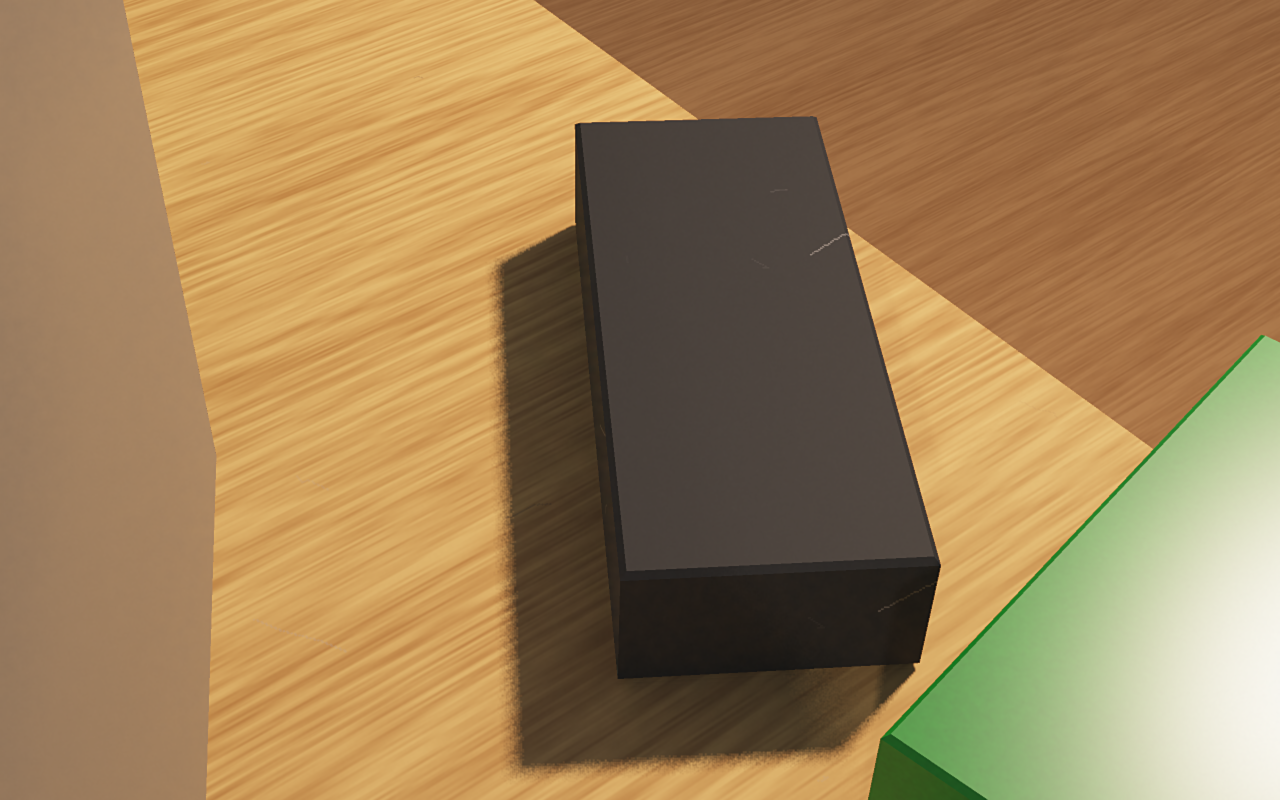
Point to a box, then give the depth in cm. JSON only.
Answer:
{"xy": [742, 407], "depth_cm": 22.2}

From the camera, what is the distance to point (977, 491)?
24.0 centimetres

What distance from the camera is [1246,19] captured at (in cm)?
196.1

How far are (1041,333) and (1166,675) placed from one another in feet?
4.671

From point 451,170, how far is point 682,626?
0.371 ft

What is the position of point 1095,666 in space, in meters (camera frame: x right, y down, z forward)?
(0.045, 0.026, 0.170)

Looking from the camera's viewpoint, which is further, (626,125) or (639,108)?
(639,108)

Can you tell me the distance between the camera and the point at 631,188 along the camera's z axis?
25.6cm

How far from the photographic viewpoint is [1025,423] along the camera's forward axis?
250 mm

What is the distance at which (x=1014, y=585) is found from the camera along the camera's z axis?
8.97 inches

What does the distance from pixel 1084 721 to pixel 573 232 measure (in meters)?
0.140

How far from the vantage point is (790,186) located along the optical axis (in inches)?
10.12

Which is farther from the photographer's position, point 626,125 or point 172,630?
point 626,125

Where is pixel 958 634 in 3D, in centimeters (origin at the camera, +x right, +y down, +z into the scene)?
(4.1, 3.0, 22.2)

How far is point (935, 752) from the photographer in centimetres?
16.2

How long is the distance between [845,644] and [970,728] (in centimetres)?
4.9

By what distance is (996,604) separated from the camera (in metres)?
0.225

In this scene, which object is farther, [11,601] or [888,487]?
[888,487]
